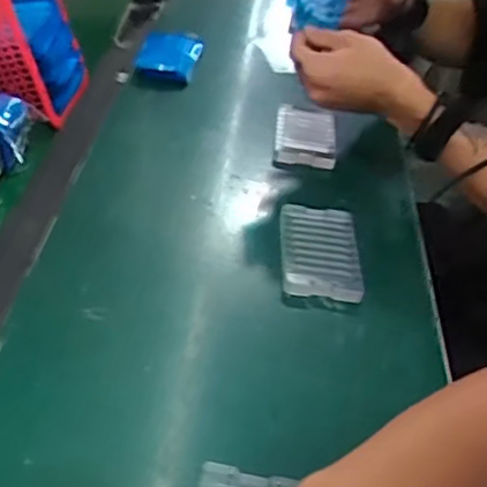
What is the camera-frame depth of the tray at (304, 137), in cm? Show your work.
Edges: (304, 108), (304, 166)
True size parallel to the image plane ≈ 6.7 cm
Size in the image = 166 - 108 = 58 px
Focal length ≈ 670 px
Depth = focal length · true size / size in the image = 670 · 6.7 / 58 = 77.4 cm
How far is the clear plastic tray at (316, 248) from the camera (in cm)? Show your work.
Edges: (321, 208), (321, 298)
True size parallel to the image plane ≈ 8.3 cm
Size in the image = 298 - 208 = 90 px
Depth = focal length · true size / size in the image = 670 · 8.3 / 90 = 61.8 cm
